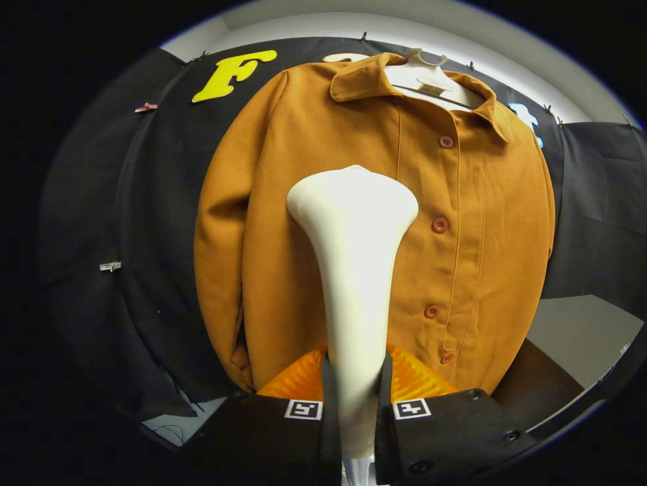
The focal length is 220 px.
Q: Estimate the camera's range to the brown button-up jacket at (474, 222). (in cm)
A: Close to 17.9 cm.
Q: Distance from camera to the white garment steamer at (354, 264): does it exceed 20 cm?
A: nope
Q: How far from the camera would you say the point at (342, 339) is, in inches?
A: The camera is 4.1 in from the point at (342, 339).
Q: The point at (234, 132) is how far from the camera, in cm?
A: The camera is 18.5 cm from the point at (234, 132).
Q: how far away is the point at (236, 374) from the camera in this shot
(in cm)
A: That's 22.4 cm.
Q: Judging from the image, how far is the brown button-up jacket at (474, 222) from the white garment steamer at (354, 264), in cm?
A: Best guess: 15.2 cm.
